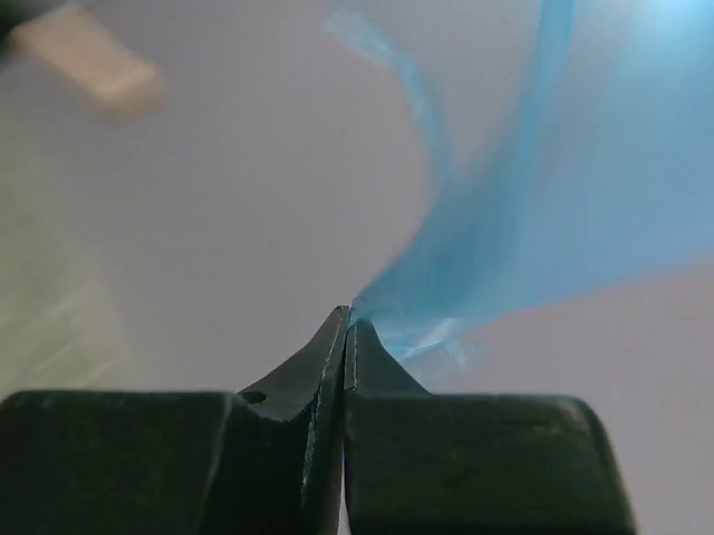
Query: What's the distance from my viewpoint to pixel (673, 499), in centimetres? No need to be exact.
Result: 28 cm.
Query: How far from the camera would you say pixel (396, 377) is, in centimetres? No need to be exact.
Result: 9 cm.
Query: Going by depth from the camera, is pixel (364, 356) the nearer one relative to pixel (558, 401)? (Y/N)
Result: N.
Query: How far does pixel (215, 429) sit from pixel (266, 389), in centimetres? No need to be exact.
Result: It's about 5 cm.
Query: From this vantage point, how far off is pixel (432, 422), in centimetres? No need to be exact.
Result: I'd estimate 3 cm.
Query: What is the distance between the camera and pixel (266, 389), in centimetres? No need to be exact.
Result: I'd estimate 8 cm.
